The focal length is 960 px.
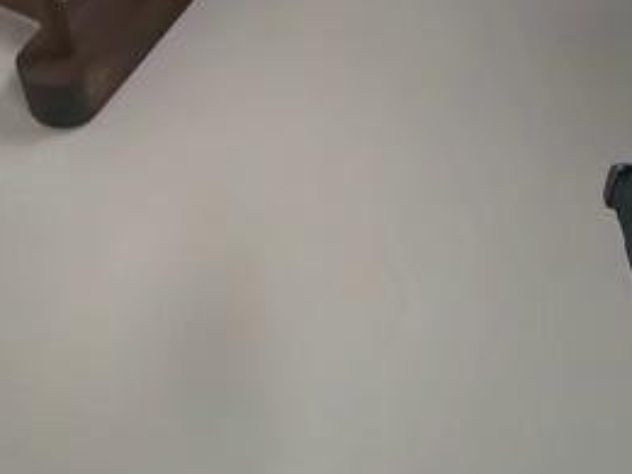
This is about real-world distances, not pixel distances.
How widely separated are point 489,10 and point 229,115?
0.280 ft

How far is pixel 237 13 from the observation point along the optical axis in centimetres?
28.6

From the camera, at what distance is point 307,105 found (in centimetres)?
26.7

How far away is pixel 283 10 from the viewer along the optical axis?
28.7 cm

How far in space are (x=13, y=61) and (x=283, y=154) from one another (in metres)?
0.087

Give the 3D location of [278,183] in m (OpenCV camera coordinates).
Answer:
(-0.010, -0.014, 0.253)

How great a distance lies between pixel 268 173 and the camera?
10.04 inches

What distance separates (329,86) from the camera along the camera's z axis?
0.271 meters

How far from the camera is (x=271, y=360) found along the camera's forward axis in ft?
0.742

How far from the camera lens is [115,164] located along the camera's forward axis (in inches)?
10.11

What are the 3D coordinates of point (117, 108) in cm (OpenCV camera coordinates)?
(-5.6, -3.6, 26.6)

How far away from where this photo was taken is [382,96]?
270mm

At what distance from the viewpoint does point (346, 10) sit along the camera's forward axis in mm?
287

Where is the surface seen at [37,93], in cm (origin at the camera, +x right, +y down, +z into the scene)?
(-7.4, -3.8, 24.8)
